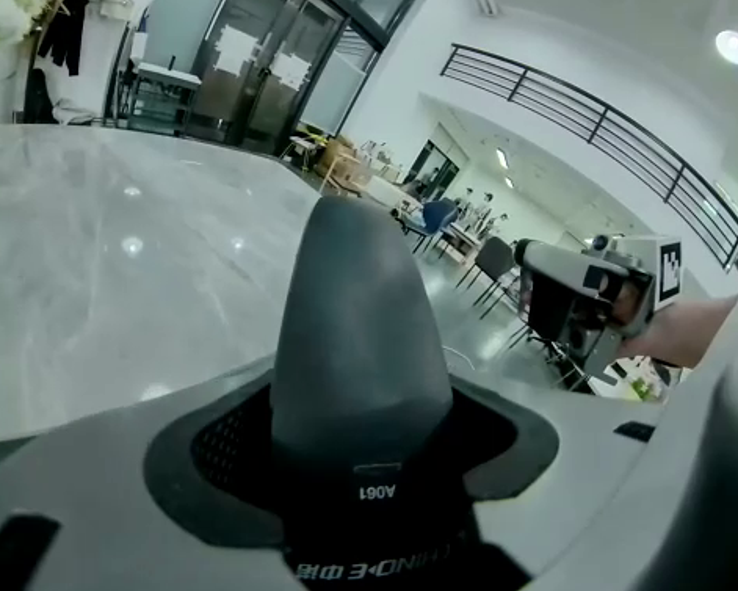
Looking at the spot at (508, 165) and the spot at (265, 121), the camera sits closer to the spot at (265, 121).
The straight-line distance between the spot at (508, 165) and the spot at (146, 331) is 6.5 metres.
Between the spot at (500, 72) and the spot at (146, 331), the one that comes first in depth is the spot at (146, 331).
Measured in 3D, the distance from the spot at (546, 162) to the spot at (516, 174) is 1.6 metres.
